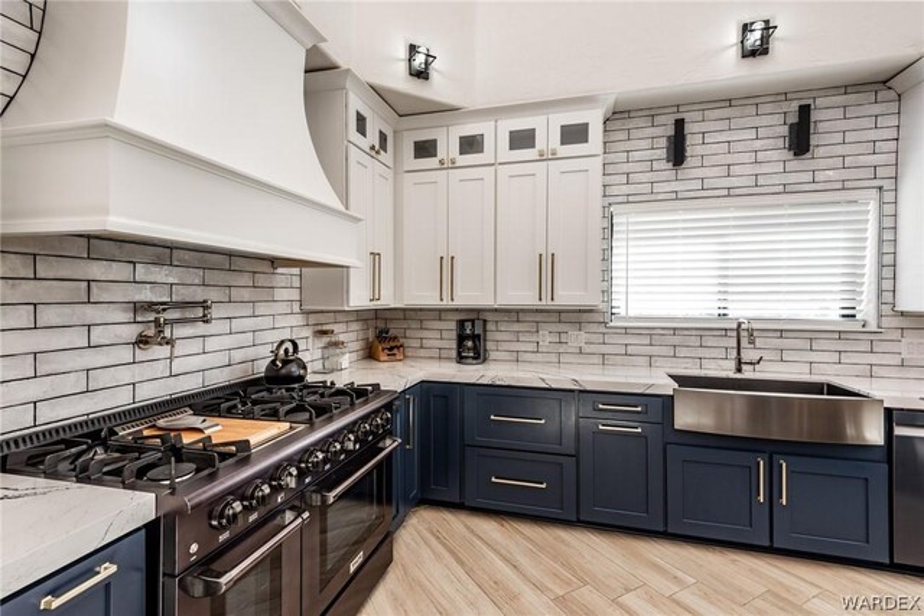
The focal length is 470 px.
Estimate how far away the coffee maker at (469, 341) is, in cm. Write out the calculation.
Opposite edges: (471, 318), (471, 364)
Real span ≈ 32.5 cm
Apparent span = 364 - 318 = 46 px
Depth = focal length × real span / apparent span = 470 × 32.5 / 46 = 332.1 cm
